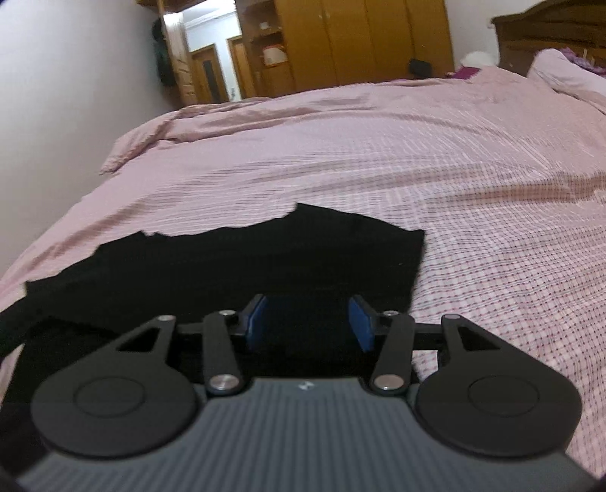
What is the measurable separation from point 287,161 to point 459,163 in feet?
0.941

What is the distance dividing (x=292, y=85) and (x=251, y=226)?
2.684 metres

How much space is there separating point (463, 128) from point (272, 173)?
415 millimetres

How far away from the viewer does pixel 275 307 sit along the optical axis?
0.734 ft

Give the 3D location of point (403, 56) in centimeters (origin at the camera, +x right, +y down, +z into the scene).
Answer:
(94.3, -176.1, 221.3)

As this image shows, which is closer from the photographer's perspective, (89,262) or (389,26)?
(89,262)

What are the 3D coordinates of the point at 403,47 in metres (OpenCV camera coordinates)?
(0.936, -1.844, 2.161)

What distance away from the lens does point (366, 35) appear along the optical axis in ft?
6.994

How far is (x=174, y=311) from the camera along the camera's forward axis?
239 millimetres

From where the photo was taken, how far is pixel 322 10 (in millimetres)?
2012

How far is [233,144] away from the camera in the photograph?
2.391 ft

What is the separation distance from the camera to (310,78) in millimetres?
2433

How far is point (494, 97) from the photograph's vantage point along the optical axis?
75.6cm

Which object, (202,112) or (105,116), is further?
(105,116)

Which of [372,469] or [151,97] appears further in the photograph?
[151,97]

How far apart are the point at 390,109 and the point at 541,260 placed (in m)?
0.681

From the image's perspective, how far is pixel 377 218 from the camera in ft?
0.962

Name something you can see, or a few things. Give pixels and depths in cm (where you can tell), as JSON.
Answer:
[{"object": "wooden wardrobe", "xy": [378, 39], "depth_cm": 213.9}, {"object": "pale pillow", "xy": [561, 72]}, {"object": "dark wooden headboard", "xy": [548, 35]}, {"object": "door", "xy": [208, 75]}]
